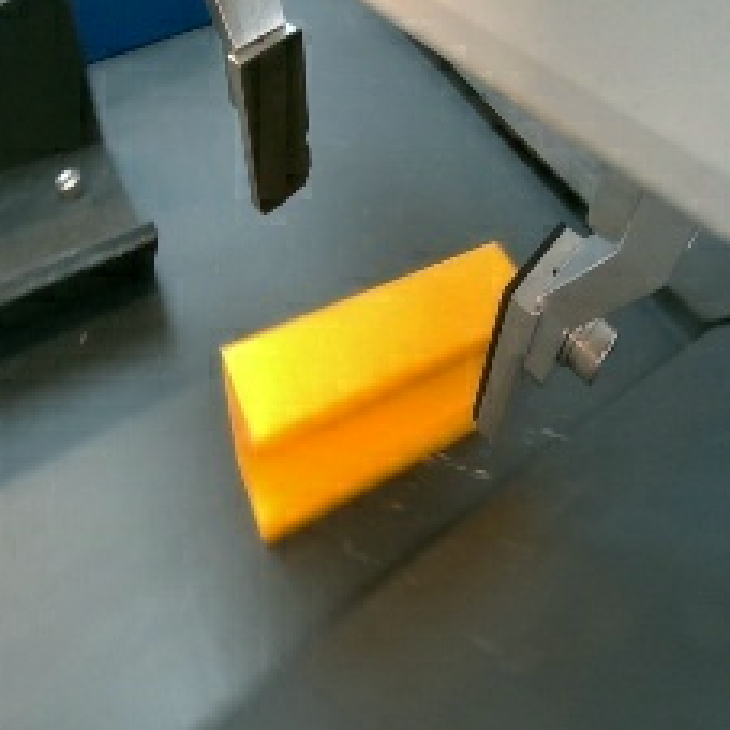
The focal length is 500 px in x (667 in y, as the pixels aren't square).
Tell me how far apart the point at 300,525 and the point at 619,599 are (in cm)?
9.7

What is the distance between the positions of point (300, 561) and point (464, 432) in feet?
0.231

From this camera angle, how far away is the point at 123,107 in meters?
0.281

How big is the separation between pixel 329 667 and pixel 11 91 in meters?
0.228

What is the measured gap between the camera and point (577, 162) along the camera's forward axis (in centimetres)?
26.9

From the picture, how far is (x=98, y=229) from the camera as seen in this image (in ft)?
0.727

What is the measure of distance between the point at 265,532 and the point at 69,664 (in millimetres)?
63

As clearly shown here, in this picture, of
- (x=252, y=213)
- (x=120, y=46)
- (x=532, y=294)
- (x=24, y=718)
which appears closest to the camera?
(x=532, y=294)

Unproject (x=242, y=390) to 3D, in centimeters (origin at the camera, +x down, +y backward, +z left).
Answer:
(0.5, -13.8, 3.4)

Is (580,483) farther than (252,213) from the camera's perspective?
No

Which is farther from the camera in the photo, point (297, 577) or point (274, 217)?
point (274, 217)

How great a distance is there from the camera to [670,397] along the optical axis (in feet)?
0.610

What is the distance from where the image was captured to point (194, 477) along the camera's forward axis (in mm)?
177

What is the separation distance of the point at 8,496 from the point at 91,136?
146 mm

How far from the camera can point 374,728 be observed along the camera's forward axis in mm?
111

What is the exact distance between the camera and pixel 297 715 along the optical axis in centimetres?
12.2

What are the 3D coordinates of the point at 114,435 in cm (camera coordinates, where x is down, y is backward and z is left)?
(1.9, -18.1, 9.2)

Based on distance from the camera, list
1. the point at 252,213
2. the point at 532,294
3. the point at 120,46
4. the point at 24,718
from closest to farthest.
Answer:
1. the point at 532,294
2. the point at 24,718
3. the point at 252,213
4. the point at 120,46

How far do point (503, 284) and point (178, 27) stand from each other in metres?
0.269

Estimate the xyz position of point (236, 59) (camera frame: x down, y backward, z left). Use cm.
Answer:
(-6.5, -14.2, 3.6)

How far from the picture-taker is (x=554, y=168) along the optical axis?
0.899ft

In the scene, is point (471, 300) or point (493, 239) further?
point (493, 239)

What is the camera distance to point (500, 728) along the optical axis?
0.101m
